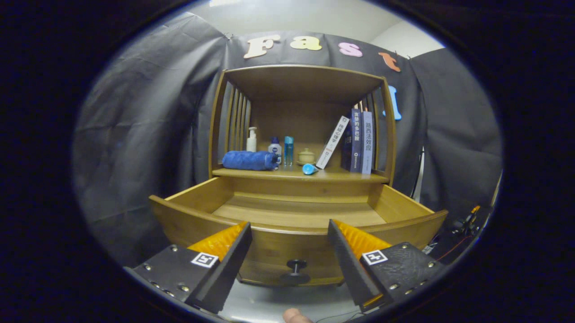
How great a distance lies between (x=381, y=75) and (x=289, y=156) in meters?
1.006

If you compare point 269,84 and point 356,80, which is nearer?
point 356,80

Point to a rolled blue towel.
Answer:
[250, 160]

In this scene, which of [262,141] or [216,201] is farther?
[262,141]

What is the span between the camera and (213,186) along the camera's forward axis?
36.7 centimetres

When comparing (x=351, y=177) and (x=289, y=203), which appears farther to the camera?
(x=289, y=203)

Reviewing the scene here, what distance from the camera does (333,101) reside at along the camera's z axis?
628 mm

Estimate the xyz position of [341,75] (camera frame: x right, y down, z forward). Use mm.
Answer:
(166, -355, 378)

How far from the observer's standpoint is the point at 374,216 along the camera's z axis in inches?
14.29

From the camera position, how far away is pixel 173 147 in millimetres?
560

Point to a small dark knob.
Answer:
(295,267)

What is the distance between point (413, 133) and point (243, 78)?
1.081m

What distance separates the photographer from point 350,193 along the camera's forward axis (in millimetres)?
474

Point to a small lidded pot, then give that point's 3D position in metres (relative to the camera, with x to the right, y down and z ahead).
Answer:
(307, 155), at (0.066, -0.056, 0.608)

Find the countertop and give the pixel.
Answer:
(355, 176)

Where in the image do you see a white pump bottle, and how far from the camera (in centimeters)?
[252, 140], 61.0 centimeters

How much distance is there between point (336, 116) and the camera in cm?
68.4

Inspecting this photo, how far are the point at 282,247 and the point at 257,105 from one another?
2.404 feet

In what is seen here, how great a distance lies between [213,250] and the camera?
0.077m

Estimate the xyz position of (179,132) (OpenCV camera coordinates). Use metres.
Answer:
(-0.587, -0.212, 0.581)

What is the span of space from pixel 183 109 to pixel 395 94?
1337 millimetres

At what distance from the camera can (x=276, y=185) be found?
1.600 ft

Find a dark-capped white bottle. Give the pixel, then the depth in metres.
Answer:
[275,146], 0.636 metres
